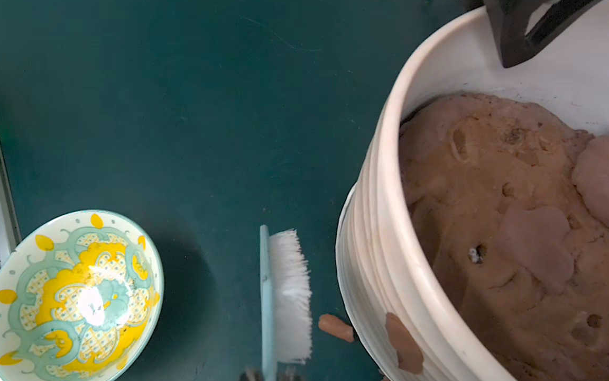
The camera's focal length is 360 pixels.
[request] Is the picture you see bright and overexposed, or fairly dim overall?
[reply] Fairly dim overall
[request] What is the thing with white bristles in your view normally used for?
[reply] Brushing or scrubbing things clean
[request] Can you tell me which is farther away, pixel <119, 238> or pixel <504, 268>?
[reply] The more distant is pixel <119, 238>.
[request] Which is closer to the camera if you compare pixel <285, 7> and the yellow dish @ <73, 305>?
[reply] Closer: the yellow dish @ <73, 305>
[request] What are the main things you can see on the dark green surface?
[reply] A patterned bowl, a brush, a white bucket of brown material and a small brown piece
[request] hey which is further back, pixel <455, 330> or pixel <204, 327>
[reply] I think pixel <204, 327>.
